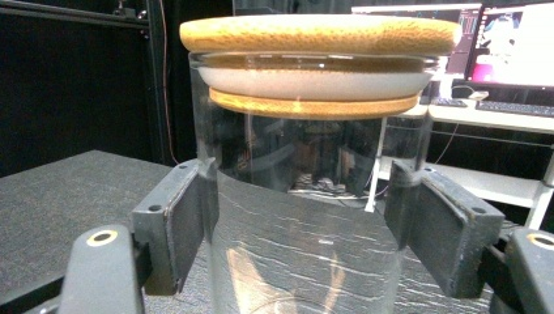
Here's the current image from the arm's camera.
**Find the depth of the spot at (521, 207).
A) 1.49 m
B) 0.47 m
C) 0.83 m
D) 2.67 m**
A) 1.49 m

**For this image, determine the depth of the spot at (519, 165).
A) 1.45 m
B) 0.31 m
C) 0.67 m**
A) 1.45 m

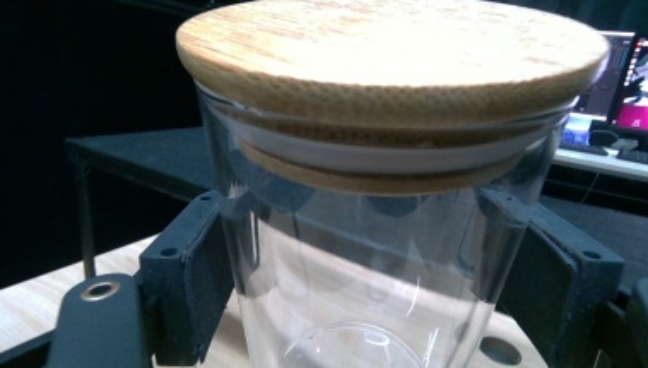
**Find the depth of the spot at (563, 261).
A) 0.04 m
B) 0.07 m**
B) 0.07 m

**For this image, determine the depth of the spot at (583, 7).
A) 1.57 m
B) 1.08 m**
A) 1.57 m

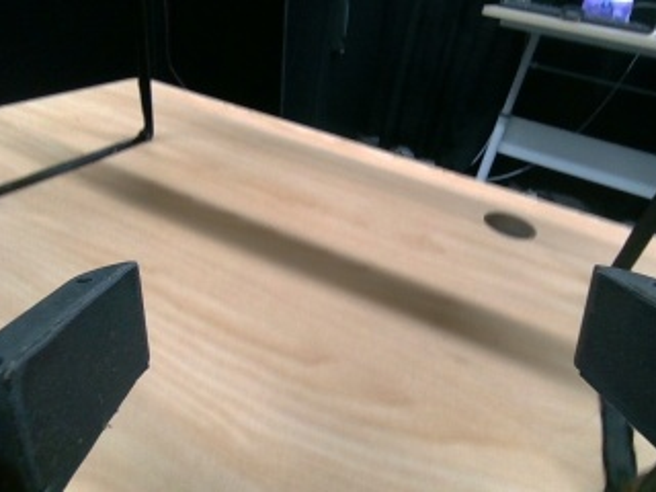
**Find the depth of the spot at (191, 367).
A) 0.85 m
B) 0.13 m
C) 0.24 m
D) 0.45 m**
C) 0.24 m

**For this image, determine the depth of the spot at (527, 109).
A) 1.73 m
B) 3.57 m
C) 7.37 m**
A) 1.73 m

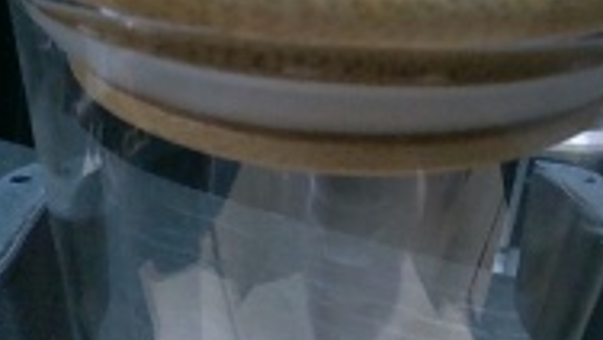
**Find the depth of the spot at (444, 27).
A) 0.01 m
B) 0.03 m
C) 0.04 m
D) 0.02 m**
C) 0.04 m

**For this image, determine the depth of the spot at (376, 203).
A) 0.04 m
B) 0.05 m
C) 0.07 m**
B) 0.05 m

